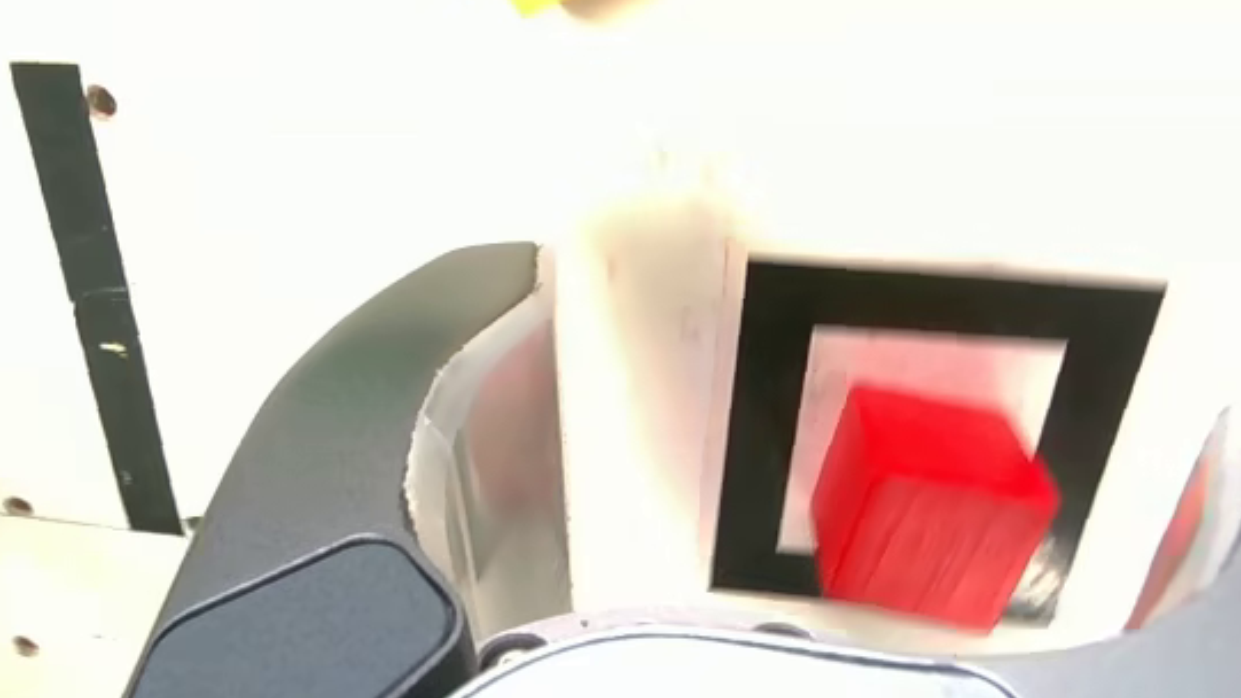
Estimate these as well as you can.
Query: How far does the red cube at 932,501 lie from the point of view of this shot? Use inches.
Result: About 7.9 in.
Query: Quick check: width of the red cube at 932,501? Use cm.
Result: Maybe 5.5 cm.
